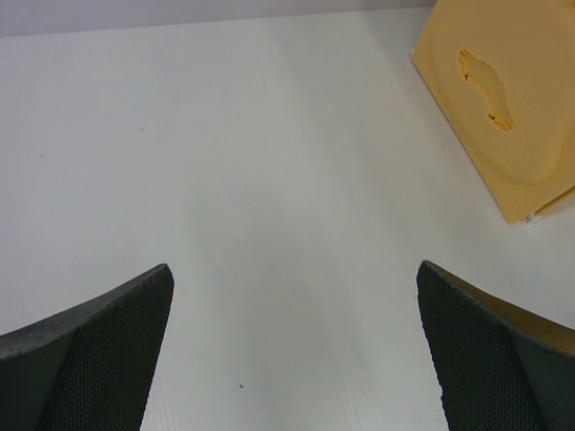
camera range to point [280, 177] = 22.8 inches
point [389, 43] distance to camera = 29.1 inches
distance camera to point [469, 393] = 4.0 inches
